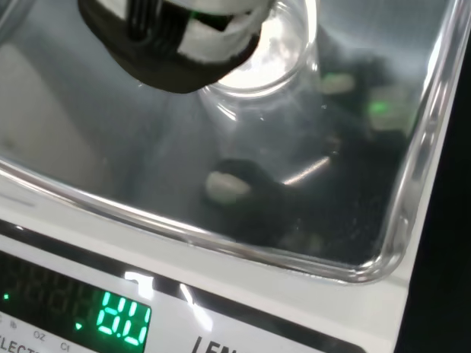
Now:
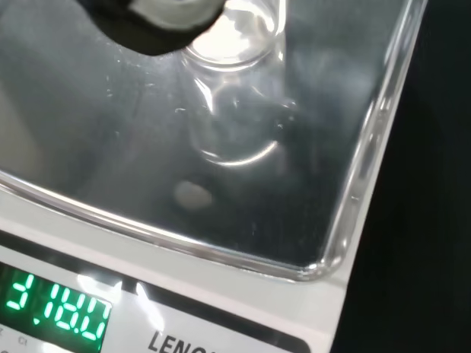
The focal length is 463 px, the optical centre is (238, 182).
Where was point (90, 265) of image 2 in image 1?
[128, 268]
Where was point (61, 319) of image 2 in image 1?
[102, 324]
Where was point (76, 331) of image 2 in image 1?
[118, 335]
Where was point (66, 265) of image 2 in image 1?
[106, 268]
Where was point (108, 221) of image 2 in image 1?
[142, 220]
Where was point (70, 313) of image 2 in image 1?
[111, 317]
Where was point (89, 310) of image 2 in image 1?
[130, 314]
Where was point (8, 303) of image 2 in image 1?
[51, 308]
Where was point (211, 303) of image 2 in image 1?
[256, 306]
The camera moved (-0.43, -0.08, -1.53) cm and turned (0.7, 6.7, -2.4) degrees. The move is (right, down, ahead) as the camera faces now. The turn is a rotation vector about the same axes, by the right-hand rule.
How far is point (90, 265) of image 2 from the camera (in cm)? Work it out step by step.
In image 1: (128, 268)
Lens distortion: small
Corrected for the turn = (128, 268) rotated by (-0.7, -6.7, 2.4) degrees = (65, 271)
Shift in x = 65 - 90 = -25 px
Pixels from centre = 65 - 238 = -173 px
Depth = (focal length * move right - pixels from centre * move ahead) / shift = (463 * (-0.43) - (-173) * (-1.53)) / (-25) = (-199.09 - 264.69) / (-25) = -463.78 / (-25) = 18.6 cm
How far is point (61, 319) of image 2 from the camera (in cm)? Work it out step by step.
In image 1: (102, 324)
Lens distortion: small
Corrected for the turn = (102, 324) rotated by (-0.7, -6.7, 2.4) degrees = (34, 329)
Shift in x = 34 - 61 = -27 px
Pixels from centre = 34 - 238 = -204 px
Depth = (focal length * move right - pixels from centre * move ahead) / shift = (463 * (-0.43) - (-204) * (-1.53)) / (-27) = (-199.09 - 312.12) / (-27) = -511.21 / (-27) = 18.9 cm
